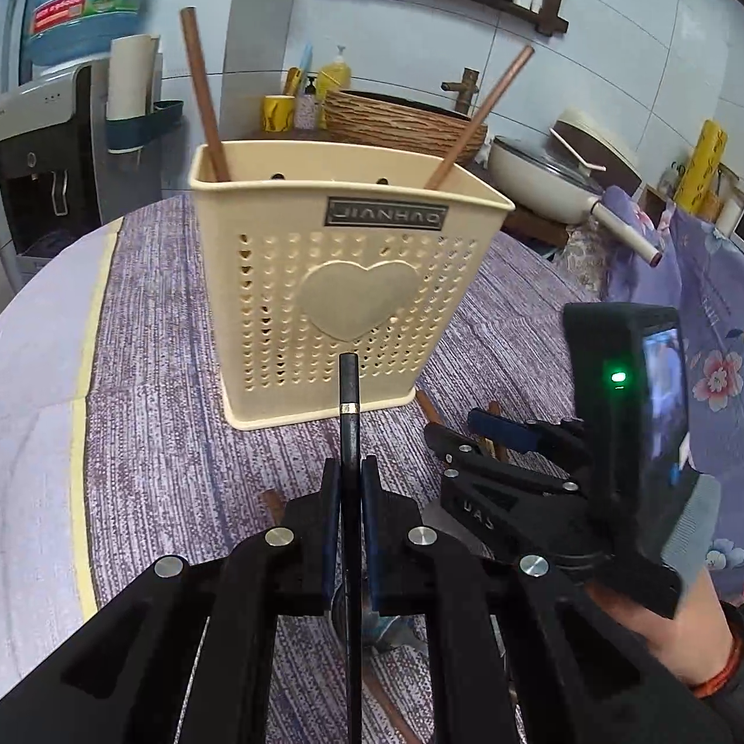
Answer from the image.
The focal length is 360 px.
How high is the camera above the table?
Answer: The lens's height over the table is 7.7 inches.
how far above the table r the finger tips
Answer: The fingertips are 2.9 inches off the table.
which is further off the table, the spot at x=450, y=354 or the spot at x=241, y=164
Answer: The one that's higher is the spot at x=241, y=164.
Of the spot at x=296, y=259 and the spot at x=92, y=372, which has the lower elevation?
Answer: The one that's lower is the spot at x=92, y=372.
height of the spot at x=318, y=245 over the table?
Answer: Relative to the table, the height of the spot at x=318, y=245 is 5.0 inches.
